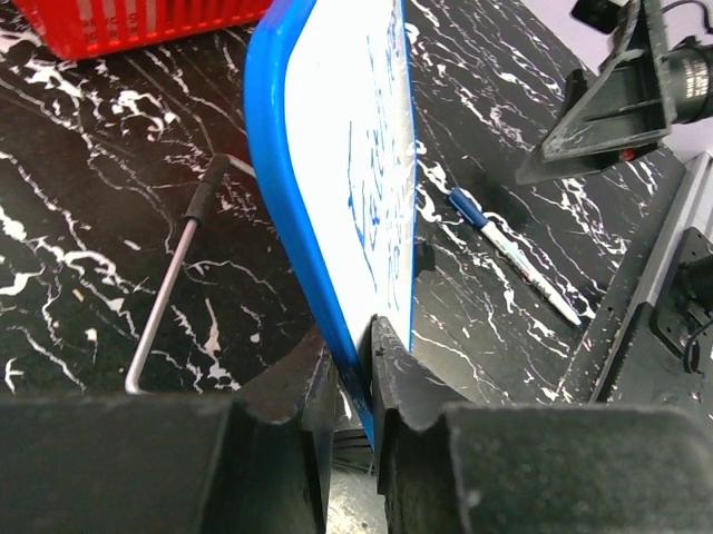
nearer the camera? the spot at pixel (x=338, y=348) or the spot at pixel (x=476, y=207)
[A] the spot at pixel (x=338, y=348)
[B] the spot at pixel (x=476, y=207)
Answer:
A
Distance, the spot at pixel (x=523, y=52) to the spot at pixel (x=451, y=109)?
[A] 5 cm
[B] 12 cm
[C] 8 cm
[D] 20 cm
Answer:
D
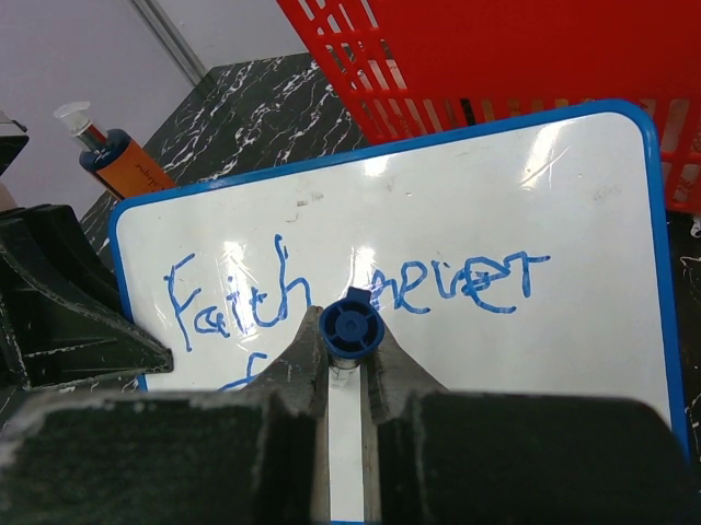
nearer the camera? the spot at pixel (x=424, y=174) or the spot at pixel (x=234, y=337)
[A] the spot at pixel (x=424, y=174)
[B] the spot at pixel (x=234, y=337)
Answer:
A
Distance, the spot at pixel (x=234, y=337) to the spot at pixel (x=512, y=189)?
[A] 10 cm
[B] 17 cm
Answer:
B
